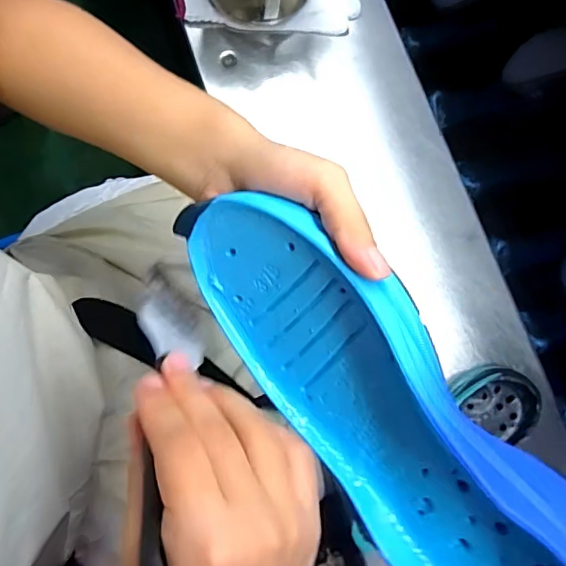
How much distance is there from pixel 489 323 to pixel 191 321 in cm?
38.0

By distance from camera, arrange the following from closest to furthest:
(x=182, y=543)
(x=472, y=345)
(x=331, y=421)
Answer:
(x=182, y=543) < (x=331, y=421) < (x=472, y=345)

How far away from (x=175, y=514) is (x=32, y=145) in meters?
1.255

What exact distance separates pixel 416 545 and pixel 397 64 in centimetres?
49.1

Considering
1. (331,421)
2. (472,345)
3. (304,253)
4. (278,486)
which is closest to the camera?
(278,486)

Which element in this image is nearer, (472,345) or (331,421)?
(331,421)

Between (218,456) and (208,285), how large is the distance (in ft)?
0.331

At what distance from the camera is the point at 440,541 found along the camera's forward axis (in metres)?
0.253

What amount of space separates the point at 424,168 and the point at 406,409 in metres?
0.380

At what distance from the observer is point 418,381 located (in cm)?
22.4

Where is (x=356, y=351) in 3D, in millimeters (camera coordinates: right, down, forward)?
(35, 31, 249)

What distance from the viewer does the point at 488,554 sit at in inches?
9.50

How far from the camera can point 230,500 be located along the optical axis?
190 millimetres

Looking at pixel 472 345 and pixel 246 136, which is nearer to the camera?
pixel 246 136

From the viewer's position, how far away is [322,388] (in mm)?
271

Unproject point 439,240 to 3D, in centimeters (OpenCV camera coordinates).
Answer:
(16.9, -4.9, 55.3)

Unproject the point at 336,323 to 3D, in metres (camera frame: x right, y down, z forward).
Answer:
(0.026, 0.018, 0.251)

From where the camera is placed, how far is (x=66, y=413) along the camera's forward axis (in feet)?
0.981

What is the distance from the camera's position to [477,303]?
1.792 ft

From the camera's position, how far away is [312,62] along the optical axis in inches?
22.32

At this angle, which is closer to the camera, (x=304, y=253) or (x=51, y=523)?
(x=304, y=253)

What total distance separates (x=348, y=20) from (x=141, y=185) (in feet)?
1.023

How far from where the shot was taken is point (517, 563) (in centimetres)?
23.4
